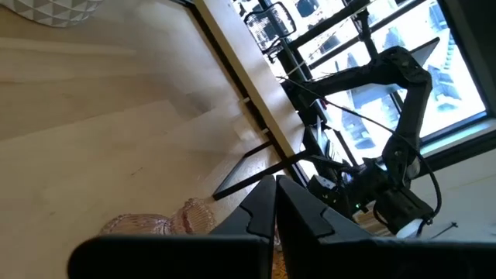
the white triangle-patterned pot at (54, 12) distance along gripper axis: 0.194 m.
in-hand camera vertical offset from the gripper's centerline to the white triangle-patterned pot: Up 0.094 m.
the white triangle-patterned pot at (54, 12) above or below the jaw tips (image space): Above.
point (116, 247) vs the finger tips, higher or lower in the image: Lower.
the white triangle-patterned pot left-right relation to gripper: Left.
